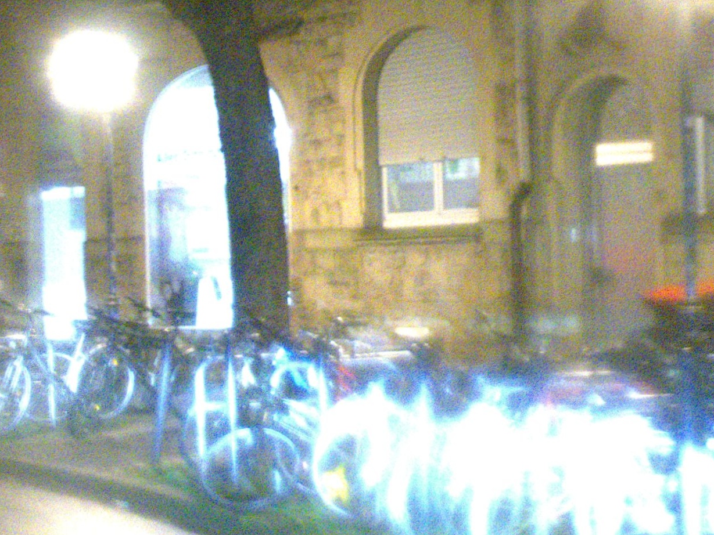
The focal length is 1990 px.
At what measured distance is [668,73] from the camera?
17.3m

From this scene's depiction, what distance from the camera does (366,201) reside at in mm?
21341

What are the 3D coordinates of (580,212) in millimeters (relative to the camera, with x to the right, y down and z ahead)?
(2073, -507, 18427)

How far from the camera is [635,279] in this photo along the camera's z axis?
734 inches

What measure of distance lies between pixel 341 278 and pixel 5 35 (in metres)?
7.24

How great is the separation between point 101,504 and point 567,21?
7.09 metres

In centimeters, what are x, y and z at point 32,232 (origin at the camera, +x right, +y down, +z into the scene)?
(-426, -45, 2617)

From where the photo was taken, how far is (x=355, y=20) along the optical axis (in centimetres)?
2131

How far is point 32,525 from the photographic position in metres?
12.3

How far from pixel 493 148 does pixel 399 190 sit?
1739mm

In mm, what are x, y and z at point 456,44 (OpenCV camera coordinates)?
(1008, -2254, 20212)

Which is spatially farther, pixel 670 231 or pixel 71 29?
pixel 71 29

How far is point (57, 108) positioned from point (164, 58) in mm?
2751

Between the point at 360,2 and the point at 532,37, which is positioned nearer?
the point at 532,37

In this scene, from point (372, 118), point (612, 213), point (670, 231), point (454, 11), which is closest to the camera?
point (670, 231)

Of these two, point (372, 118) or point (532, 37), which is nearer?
point (532, 37)

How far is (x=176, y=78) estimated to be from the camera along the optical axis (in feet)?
78.6

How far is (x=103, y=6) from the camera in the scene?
25.1 m

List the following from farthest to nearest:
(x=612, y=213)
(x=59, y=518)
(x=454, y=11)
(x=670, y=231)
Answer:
1. (x=454, y=11)
2. (x=612, y=213)
3. (x=670, y=231)
4. (x=59, y=518)

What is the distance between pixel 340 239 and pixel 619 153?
171 inches

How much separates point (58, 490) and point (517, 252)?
19.3ft

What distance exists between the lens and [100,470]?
48.8 feet

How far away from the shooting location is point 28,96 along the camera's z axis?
85.6 ft
